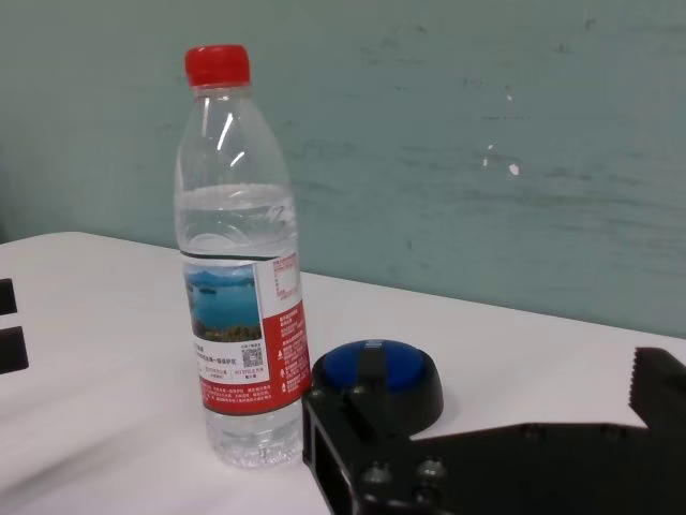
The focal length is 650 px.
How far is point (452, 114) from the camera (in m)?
0.56
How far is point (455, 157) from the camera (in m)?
0.57
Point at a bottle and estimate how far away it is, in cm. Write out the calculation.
Pixel: (234, 209)
Endpoints: (214, 46), (264, 465)
Apparent span = sqrt((264 - 214)**2 + (465 - 46)**2) = 422 px
True span ~ 22.0 cm
Depth = focal length * true span / apparent span = 650 * 22.0 / 422 = 33.9 cm
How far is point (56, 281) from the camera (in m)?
0.74
